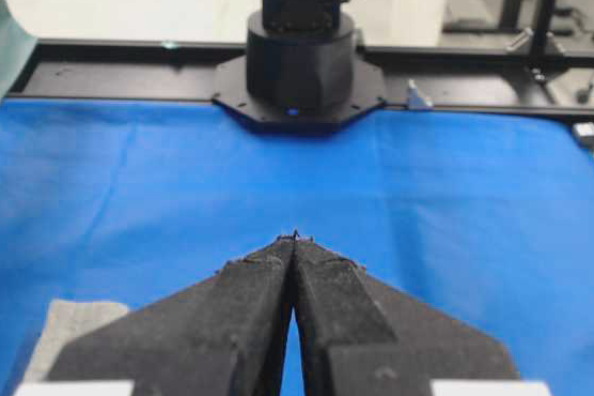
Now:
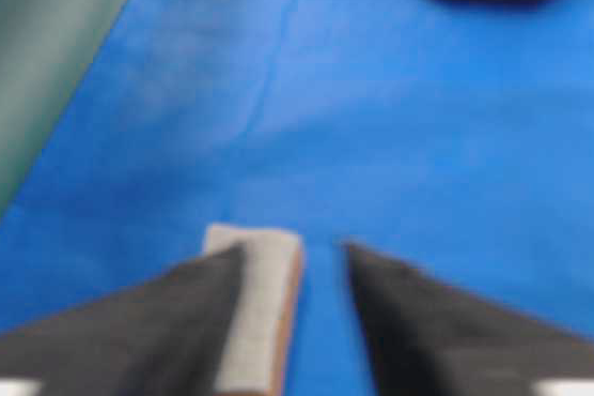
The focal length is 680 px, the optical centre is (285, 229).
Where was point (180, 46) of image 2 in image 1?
[32, 167]
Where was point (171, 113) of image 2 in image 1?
[22, 221]
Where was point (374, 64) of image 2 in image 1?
[202, 177]
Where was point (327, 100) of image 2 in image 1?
[162, 205]
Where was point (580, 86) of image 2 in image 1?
[365, 188]
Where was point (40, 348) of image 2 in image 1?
on the gripper
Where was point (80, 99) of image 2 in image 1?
out of view
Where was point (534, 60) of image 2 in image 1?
[330, 171]
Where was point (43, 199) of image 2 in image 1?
out of view
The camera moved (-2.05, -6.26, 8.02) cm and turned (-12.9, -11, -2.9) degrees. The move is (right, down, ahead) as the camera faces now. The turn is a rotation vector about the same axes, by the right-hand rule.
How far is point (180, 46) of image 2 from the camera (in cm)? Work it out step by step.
In image 1: (32, 167)
Lens distortion: small
Without the rotation = (32, 167) rotated by (12.9, 11, 2.9) degrees = (172, 4)
Shift in y = 4 - 46 = -42 px
Pixels from centre = 4 - 229 = -225 px
Depth = (focal length × move down - pixels from centre × move ahead) / shift = (680 × (-6.26) - (-225) × 8.02) / (-42) = (-4256.8 - (-1804.5)) / (-42) = -2452.3 / (-42) = 58.4 cm
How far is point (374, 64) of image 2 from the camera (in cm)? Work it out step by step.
In image 1: (202, 177)
Lens distortion: small
Without the rotation = (202, 177) rotated by (12.9, 11, 2.9) degrees = (340, 17)
Shift in y = 17 - 64 = -47 px
Pixels from centre = 17 - 229 = -212 px
Depth = (focal length × move down - pixels from centre × move ahead) / shift = (680 × (-6.26) - (-212) × 8.02) / (-47) = (-4256.8 - (-1700.24)) / (-47) = -2556.56 / (-47) = 54.4 cm
